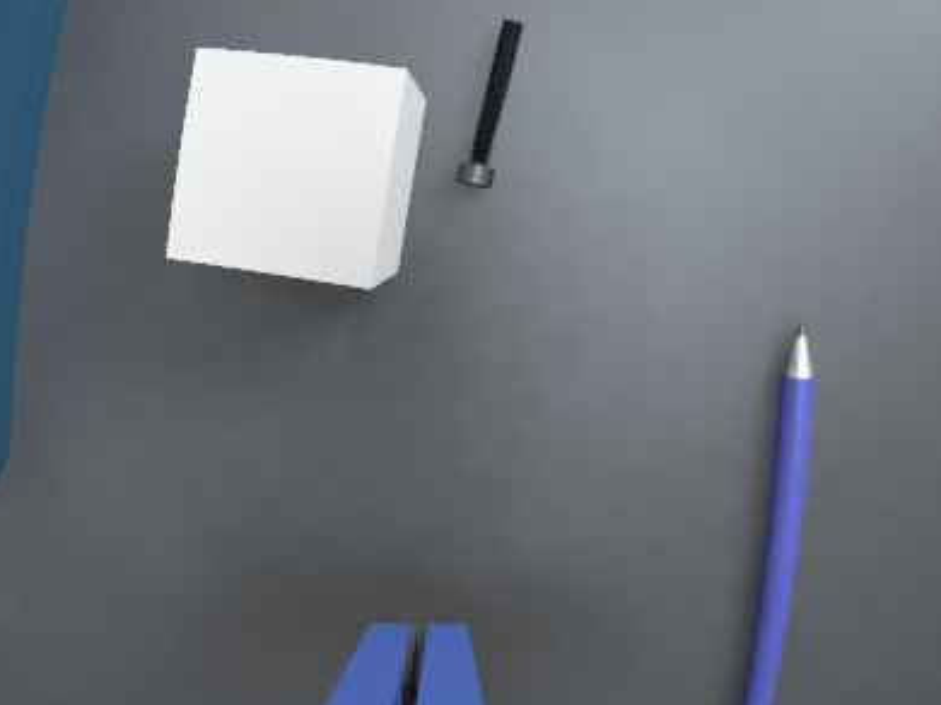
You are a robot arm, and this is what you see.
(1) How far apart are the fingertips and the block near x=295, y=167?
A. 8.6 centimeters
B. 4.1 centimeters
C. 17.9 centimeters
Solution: A
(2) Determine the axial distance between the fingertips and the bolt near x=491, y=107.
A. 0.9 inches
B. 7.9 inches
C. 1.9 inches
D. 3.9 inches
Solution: C
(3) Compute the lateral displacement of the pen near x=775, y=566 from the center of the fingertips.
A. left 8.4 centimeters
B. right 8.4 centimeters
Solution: B
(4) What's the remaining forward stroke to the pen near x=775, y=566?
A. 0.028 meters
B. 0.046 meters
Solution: B
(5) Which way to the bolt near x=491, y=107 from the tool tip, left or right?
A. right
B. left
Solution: A
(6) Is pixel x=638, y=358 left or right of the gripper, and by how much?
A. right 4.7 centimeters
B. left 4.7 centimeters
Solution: A
